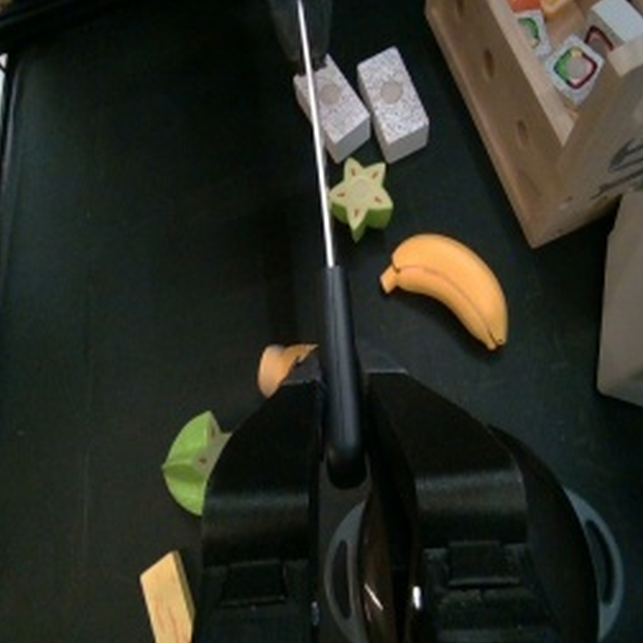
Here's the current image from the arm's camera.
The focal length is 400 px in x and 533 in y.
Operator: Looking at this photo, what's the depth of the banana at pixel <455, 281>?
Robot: about 26 centimetres
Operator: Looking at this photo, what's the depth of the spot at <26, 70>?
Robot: about 43 centimetres
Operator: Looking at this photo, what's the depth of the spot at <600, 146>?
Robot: about 21 centimetres
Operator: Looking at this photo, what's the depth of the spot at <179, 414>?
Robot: about 28 centimetres
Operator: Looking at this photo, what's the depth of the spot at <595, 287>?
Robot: about 26 centimetres
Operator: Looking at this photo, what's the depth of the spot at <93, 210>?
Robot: about 35 centimetres
